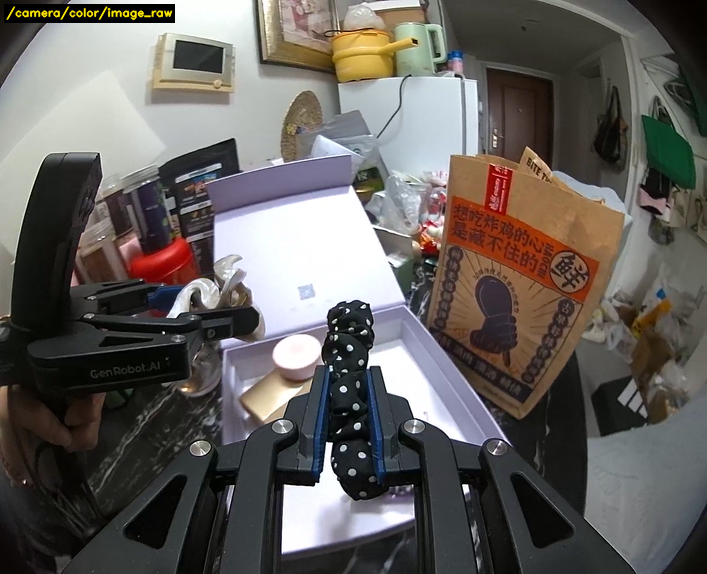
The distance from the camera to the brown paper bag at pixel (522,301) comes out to 20 centimeters.
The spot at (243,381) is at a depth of 31 centimeters.
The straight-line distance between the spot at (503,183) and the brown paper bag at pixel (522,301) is 10 centimeters.
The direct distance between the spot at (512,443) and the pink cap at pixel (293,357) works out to 25 centimeters.
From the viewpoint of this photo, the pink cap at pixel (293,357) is 26 centimeters away.
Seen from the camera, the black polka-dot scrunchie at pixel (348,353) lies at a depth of 12 centimeters.
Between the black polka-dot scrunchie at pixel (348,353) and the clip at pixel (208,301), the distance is 10 centimeters.
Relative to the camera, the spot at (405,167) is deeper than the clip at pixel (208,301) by 73 centimeters.
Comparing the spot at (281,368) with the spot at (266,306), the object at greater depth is the spot at (266,306).
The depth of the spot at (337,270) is 34 centimeters.
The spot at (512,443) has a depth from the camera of 21 centimeters.
